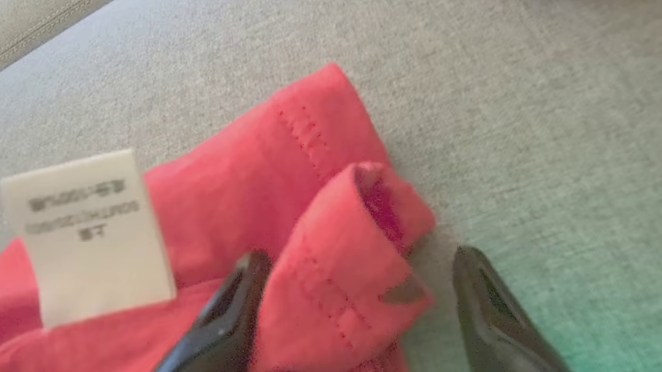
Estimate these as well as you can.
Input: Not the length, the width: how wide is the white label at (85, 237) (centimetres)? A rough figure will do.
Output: roughly 3 centimetres
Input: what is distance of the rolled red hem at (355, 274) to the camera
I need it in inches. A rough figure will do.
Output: roughly 3 inches
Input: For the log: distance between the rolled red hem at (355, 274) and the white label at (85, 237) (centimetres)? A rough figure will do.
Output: roughly 6 centimetres
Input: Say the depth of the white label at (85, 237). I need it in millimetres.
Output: roughly 93 millimetres
